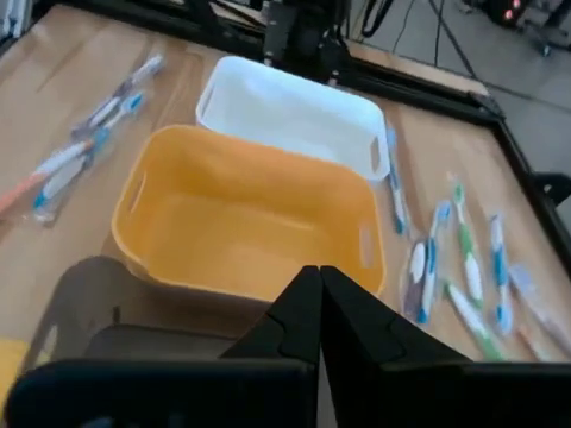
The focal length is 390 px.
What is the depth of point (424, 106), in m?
0.654
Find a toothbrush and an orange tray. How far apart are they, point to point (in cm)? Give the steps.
Toothbrush: pixel (458, 196), depth ≈ 52.1 cm
Orange tray: pixel (237, 212), depth ≈ 39.0 cm
Difference in the image plane ≈ 28.4 cm
Depth difference = 52.1 - 39.0 = 13.1 cm
Straight-line distance = √(difference in the image plane² + depth difference²) = √(28.4² + 13.1²) = 31.3 cm
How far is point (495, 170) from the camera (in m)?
0.597
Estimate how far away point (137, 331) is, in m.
0.291
